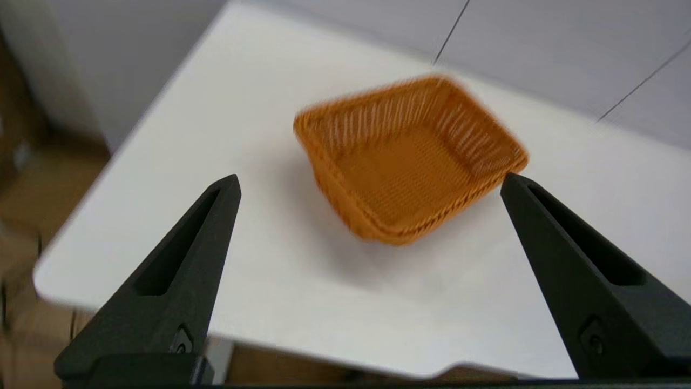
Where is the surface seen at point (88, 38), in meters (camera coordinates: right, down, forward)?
(-0.547, -0.336, 0.718)

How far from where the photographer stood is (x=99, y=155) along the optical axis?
3.371 ft

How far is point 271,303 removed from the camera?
35.4 centimetres

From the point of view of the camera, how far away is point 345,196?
360mm

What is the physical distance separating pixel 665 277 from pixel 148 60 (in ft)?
3.455

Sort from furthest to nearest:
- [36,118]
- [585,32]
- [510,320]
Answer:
[36,118] > [585,32] > [510,320]

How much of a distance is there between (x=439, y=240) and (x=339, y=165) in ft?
0.539

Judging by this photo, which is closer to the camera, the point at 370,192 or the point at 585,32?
the point at 370,192

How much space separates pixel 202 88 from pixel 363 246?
0.296 m

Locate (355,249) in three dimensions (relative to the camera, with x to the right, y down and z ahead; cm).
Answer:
(0.5, 5.9, 41.3)

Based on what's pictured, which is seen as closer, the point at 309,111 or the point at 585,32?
the point at 309,111

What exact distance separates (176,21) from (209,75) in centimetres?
29.4

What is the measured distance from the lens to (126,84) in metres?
0.802

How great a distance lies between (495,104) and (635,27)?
248 millimetres

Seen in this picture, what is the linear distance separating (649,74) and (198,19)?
85.7 centimetres

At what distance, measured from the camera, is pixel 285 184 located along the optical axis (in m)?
0.426

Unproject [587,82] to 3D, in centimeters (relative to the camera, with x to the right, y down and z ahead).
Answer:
(46.8, -23.1, 68.1)

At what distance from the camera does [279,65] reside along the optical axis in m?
0.521

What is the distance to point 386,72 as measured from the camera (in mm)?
589

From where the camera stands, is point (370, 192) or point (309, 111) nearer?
point (309, 111)

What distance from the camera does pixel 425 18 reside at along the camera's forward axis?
0.610m

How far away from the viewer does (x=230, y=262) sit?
362mm

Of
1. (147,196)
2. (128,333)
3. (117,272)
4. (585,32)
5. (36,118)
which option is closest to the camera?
(128,333)
